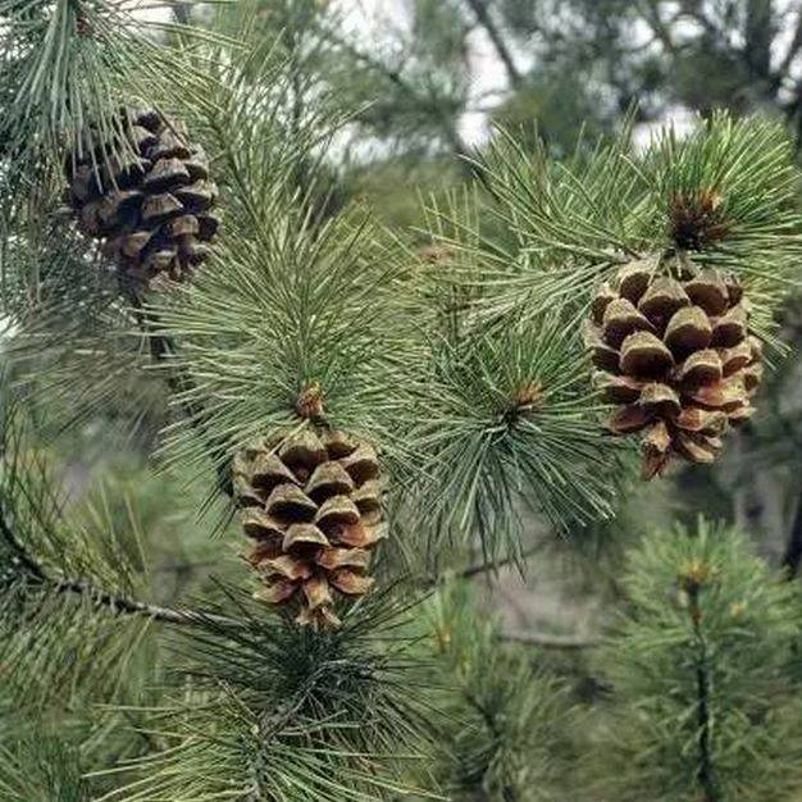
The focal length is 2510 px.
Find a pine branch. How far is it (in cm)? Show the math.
Position in the image: (137, 605)
Endpoints: (45, 579), (237, 625)
Span in the image = √((237 − 45)² + (625 − 579)²) = 197 px
Actual span ≈ 11.8 cm
Distance = focal length × actual span ÷ span in the image = 2510 × 11.8 ÷ 197 = 150.3 cm
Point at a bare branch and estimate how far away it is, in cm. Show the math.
Position in the image: (551, 641)
Endpoints: (500, 636), (602, 643)
Span in the image = √((602 − 500)² + (643 − 636)²) = 102 px
Actual span ≈ 9.3 cm
Distance = focal length × actual span ÷ span in the image = 2510 × 9.3 ÷ 102 = 228.9 cm
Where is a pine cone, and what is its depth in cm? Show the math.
Position in the image: (673, 359)
Endpoints: (650, 259), (698, 461)
Span in the image = √((698 − 650)² + (461 − 259)²) = 208 px
Actual span ≈ 11.1 cm
Distance = focal length × actual span ÷ span in the image = 2510 × 11.1 ÷ 208 = 133.9 cm
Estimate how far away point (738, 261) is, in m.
1.350
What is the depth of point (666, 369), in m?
1.335
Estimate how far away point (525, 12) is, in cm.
273.8
